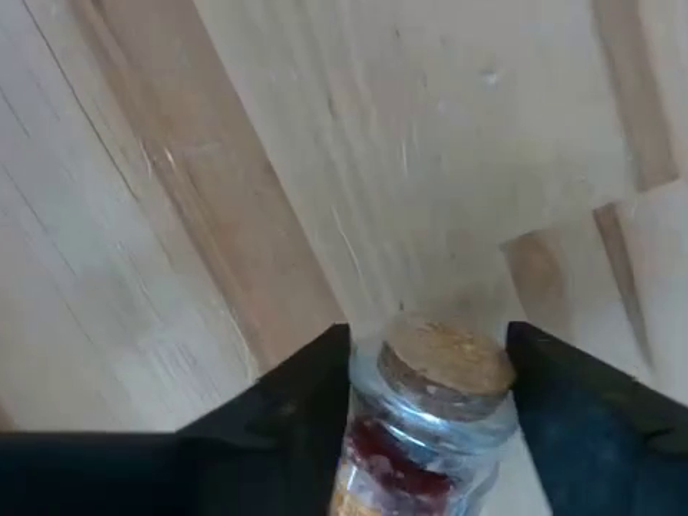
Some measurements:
The surface at <118, 148> is it farther from camera than the surface at <674, 161>?
[A] Yes
[B] No
A
For the surface at <66, 429> and the surface at <404, 159>, how much farther from the camera is the first?
[A] 8.1 cm
[B] 4.8 cm
[C] 2.8 cm
B
Looking at this photo, what's the depth of the surface at <483, 356>?
[A] 3.2 cm
[B] 16.1 cm
[C] 9.4 cm
[D] 5.5 cm
C
What's the length of the vector from the surface at <331, 91> to the surface at <118, 148>?
[A] 4.1 cm
[B] 8.5 cm
[C] 5.9 cm
C
What's the z-distance of the surface at <328, 313> from the camera?
[A] 7.7 cm
[B] 12.9 cm
B
At what distance from the camera does the surface at <331, 91> appear?
[A] 23.6 cm
[B] 11.1 cm
B
